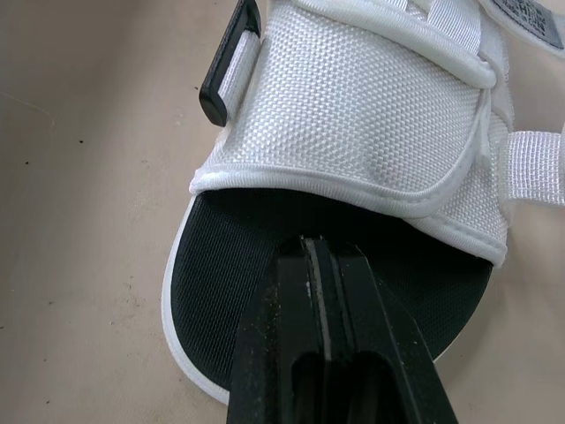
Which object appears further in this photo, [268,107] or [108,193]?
[108,193]

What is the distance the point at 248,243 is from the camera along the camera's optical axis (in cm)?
9.6

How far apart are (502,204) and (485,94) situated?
3.5cm

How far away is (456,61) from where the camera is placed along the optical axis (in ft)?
0.329

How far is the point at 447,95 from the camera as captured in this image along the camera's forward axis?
0.332 feet

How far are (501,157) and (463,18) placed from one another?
0.046 m

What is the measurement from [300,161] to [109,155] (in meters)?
0.088

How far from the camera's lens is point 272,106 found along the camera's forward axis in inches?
3.51

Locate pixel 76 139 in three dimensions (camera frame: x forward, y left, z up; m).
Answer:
(0.135, 0.082, 0.029)

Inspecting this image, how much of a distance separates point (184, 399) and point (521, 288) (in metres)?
0.139

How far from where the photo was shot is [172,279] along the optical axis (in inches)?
3.63

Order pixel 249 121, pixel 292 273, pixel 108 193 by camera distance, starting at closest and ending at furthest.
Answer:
pixel 292 273 < pixel 249 121 < pixel 108 193

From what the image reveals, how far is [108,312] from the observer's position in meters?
0.108

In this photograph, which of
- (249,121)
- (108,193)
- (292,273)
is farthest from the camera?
(108,193)

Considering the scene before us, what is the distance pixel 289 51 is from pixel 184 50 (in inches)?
3.24

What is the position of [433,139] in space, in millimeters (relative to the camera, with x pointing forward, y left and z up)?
(96, -42, 21)

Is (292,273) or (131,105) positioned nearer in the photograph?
(292,273)

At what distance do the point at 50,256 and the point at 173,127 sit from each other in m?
0.065

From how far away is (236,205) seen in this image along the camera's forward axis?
0.319 feet

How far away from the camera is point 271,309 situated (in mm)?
66

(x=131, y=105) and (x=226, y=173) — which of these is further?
(x=131, y=105)

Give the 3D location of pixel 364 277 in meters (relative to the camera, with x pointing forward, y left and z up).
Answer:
(0.068, -0.016, -0.013)

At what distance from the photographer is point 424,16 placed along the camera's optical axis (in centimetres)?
10.5
